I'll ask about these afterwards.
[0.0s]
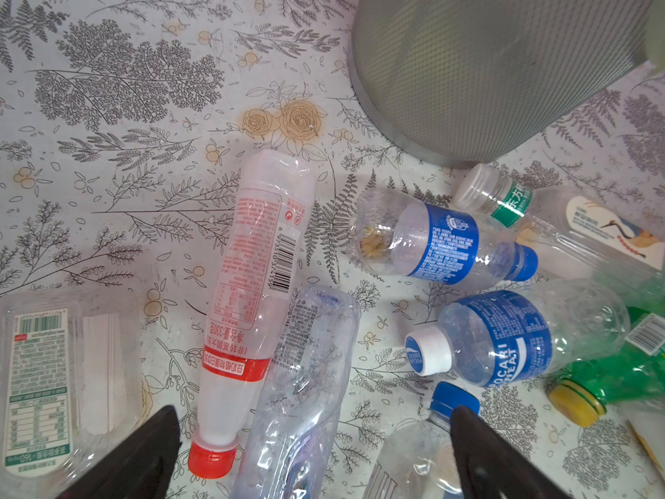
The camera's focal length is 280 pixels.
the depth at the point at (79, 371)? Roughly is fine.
~14 cm
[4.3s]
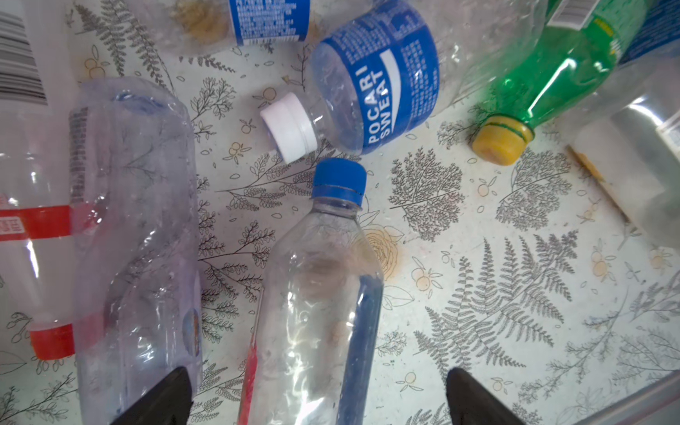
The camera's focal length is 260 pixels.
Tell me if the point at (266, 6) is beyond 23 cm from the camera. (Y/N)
N
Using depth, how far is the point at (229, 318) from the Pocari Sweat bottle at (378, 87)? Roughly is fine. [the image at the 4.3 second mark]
~16 cm
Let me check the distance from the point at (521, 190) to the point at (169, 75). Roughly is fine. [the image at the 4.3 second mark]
~27 cm
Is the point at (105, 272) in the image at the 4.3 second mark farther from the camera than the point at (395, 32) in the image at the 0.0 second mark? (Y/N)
N
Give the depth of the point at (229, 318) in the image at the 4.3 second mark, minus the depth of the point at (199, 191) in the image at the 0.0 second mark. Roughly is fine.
-7 cm
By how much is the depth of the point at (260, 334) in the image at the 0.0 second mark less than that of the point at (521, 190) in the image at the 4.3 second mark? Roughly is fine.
4 cm
